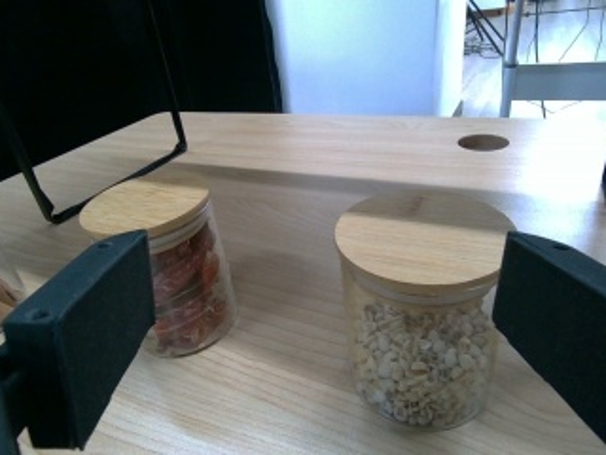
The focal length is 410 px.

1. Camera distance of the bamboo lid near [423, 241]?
155 millimetres
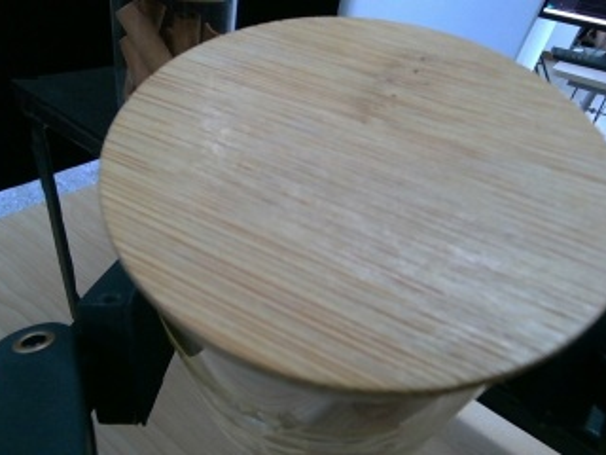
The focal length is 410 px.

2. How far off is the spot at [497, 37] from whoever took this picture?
1500 millimetres
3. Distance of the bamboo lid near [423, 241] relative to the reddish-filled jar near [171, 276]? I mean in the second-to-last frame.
123 millimetres
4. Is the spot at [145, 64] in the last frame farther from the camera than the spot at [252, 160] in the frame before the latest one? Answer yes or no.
no
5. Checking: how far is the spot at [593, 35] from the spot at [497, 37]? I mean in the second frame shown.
371 millimetres
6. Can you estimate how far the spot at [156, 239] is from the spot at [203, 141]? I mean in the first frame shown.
393 millimetres
